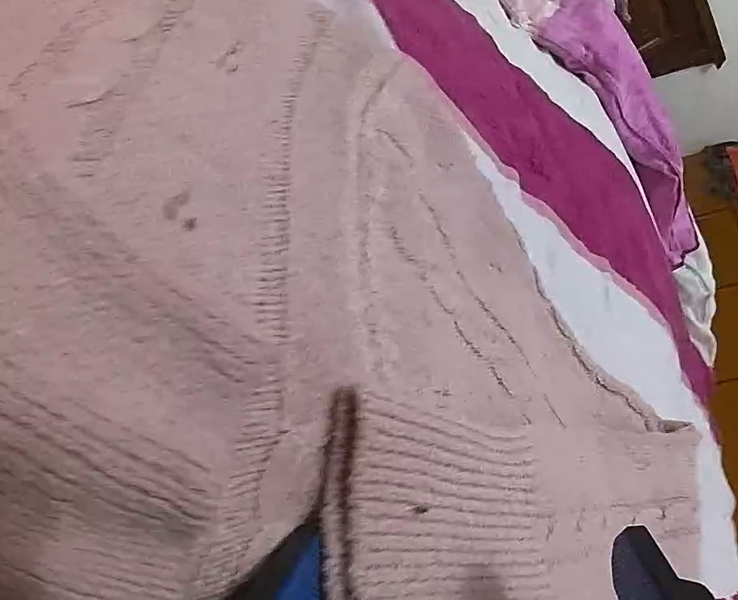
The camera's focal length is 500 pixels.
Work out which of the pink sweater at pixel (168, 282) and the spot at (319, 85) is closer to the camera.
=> pink sweater at pixel (168, 282)
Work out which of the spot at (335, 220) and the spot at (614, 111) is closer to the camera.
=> spot at (335, 220)
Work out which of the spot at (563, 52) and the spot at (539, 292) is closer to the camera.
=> spot at (539, 292)
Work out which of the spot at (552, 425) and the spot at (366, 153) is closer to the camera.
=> spot at (366, 153)
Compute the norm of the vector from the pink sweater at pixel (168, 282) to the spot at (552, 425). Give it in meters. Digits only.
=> 0.157
